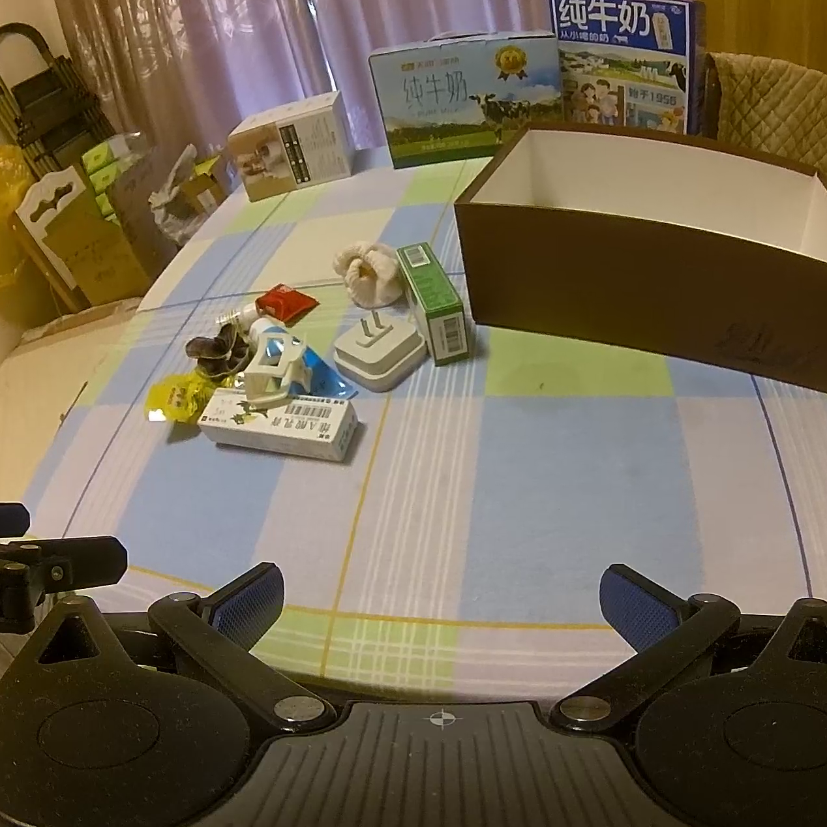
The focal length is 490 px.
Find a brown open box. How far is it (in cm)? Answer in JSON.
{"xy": [672, 287], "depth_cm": 31.7}
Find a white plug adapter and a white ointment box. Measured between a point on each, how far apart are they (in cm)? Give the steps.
White plug adapter: at (378, 356), depth ≈ 37.8 cm
White ointment box: at (280, 428), depth ≈ 34.5 cm
Offset in the image plane ≈ 8.9 cm
Depth offset = 37.8 - 34.5 = 3.3 cm
Total distance = √(offset in the image plane² + depth offset²) = √(8.9² + 3.3²) = 9.5 cm
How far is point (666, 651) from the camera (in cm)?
6.9
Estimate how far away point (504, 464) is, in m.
0.330
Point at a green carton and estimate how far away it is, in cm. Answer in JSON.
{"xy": [437, 307], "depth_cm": 35.9}
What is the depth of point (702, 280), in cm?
30.0
